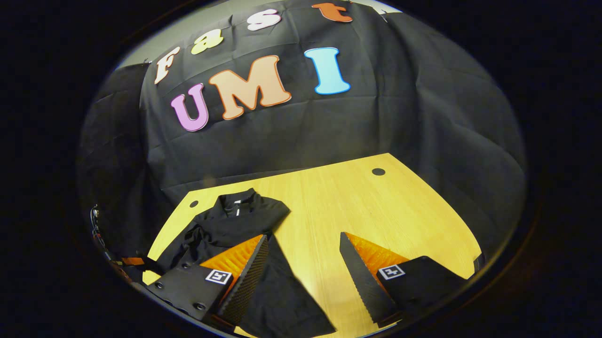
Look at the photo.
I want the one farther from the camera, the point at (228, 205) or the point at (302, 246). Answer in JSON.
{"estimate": "point at (228, 205)"}
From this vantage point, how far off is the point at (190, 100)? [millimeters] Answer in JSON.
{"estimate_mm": 578}
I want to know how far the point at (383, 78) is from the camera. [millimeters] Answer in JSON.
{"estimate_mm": 490}
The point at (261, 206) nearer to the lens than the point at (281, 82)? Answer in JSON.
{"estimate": true}
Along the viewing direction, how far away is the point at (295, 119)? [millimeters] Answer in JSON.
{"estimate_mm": 666}
